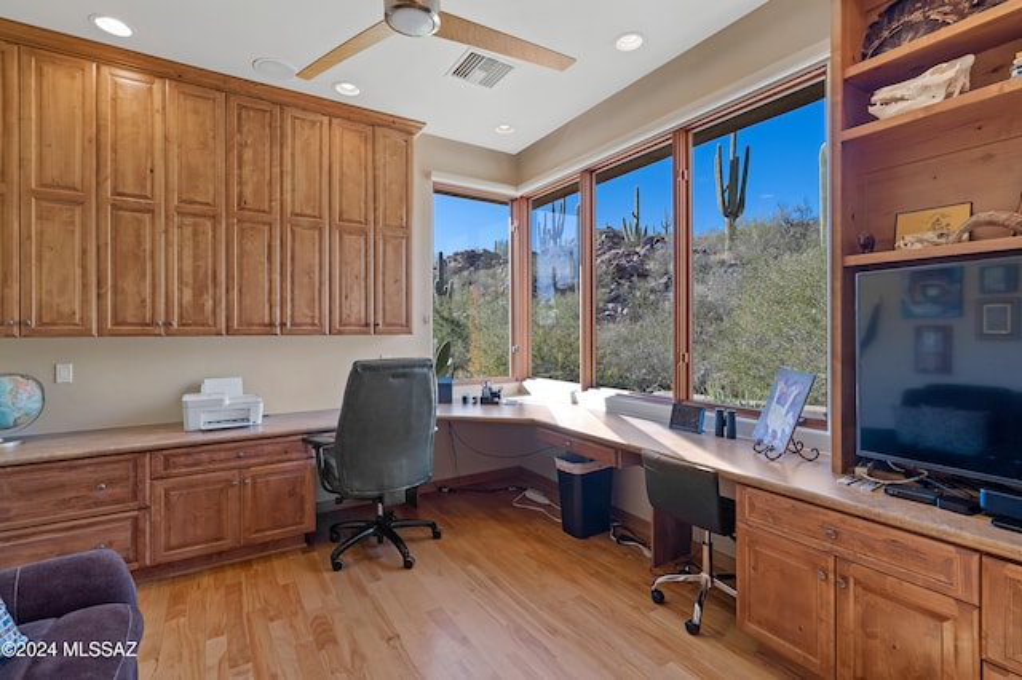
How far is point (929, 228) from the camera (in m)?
1.93
